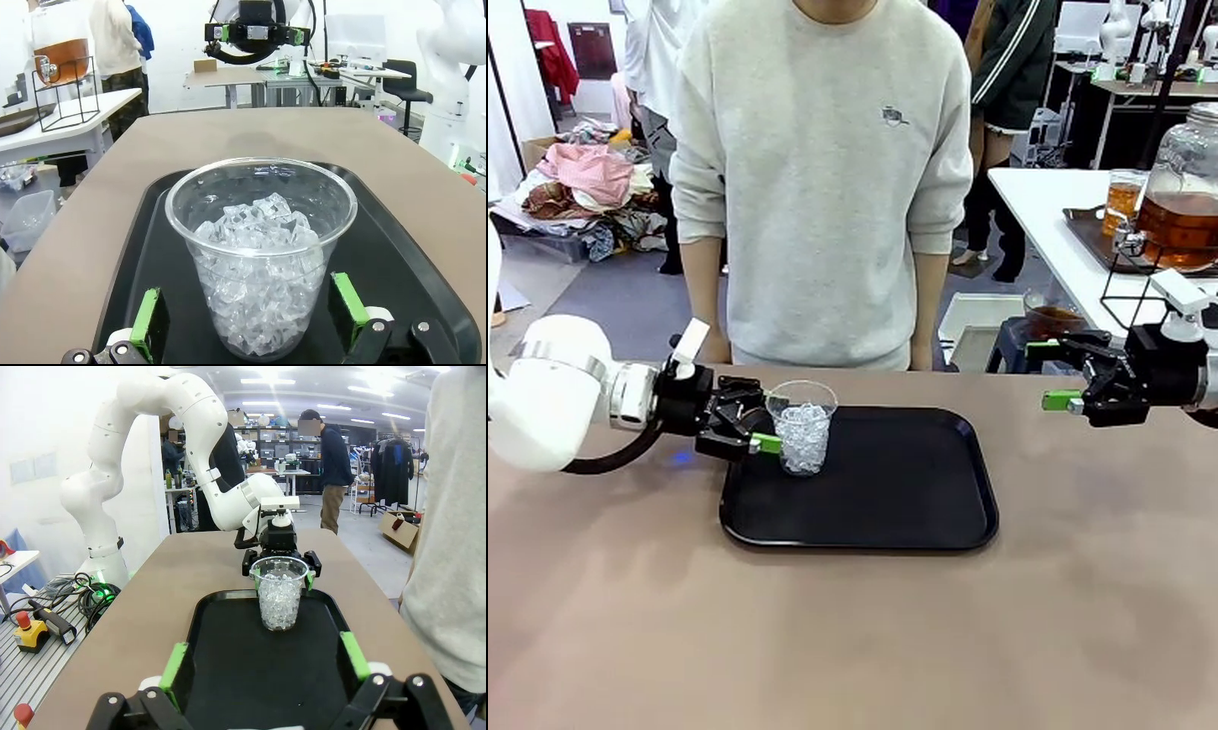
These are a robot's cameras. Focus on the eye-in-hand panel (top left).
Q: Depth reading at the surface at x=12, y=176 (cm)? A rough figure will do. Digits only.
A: 222
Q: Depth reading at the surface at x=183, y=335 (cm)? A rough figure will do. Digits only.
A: 19
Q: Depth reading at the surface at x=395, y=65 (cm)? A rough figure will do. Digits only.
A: 288
